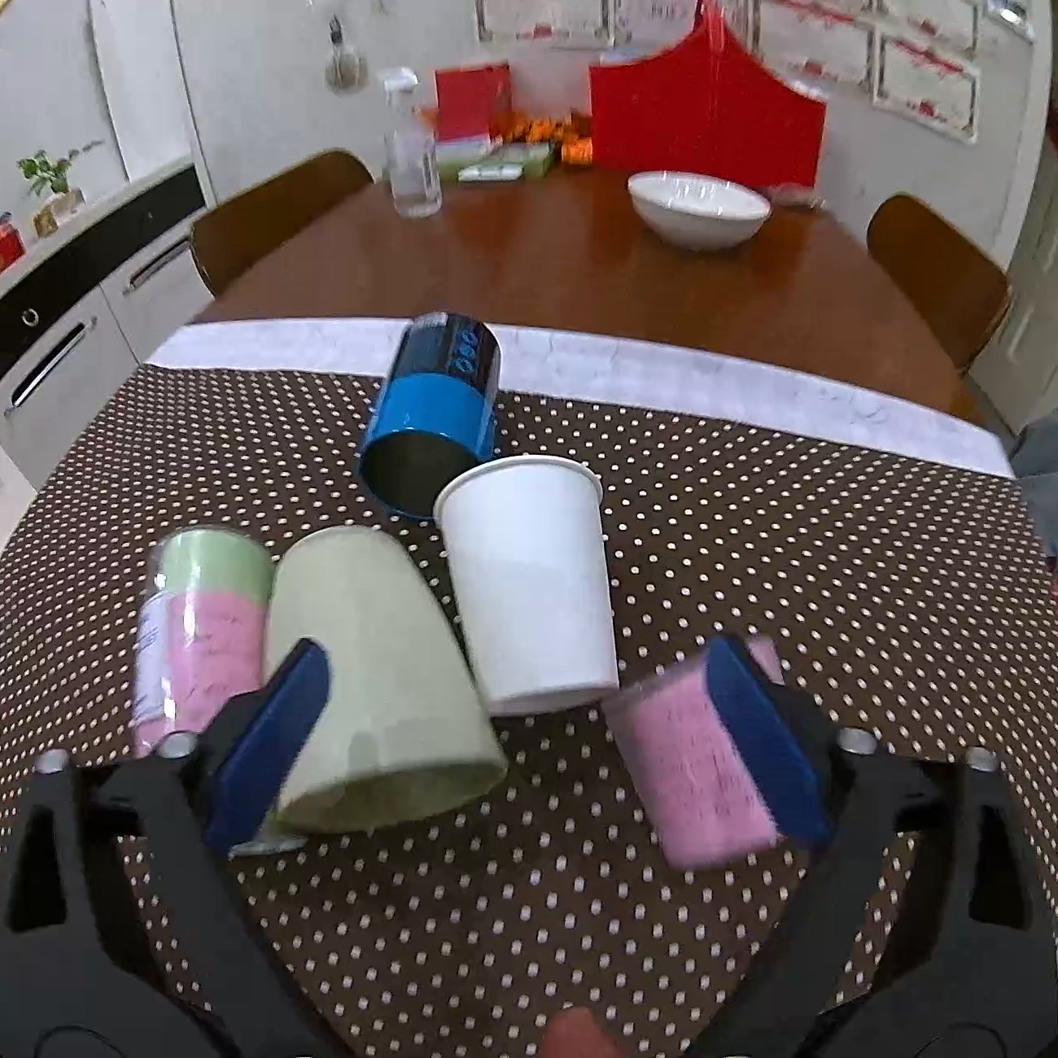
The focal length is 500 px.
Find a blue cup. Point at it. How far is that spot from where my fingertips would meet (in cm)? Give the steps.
Where the fingertips would meet: at (521, 641), depth ≈ 12.9 cm
Blue cup: at (434, 412), depth ≈ 23.1 cm
Forward = object depth - fingertip depth = 23.1 - 12.9 = 10.2 cm
Right of the fingertips ≈ -4.0 cm
Down from the fingertips ≈ -7.9 cm
Total distance = √(forward² + right² + down²) = √(10.2² + (-4.0)² + (-7.9)²) = 13.5 cm
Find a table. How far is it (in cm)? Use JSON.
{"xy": [596, 269], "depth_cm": 45.3}
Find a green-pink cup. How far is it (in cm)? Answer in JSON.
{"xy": [206, 627], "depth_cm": 16.5}
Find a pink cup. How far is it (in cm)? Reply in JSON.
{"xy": [686, 774], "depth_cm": 13.6}
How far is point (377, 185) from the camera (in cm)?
75.0
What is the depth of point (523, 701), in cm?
16.8
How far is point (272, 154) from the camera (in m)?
0.967
